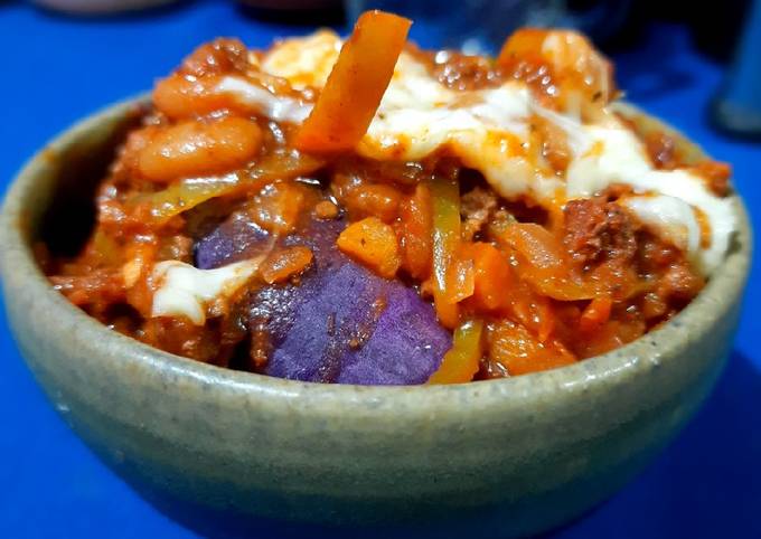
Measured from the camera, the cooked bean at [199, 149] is 18.5 centimeters away.
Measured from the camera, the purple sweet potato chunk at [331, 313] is 17.9 centimeters away.
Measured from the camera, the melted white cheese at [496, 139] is 18.1 centimeters away.
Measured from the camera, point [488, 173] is 18.1 centimeters away.
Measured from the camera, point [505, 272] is 17.7 centimeters away.
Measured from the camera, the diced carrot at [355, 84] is 17.6 centimeters away.
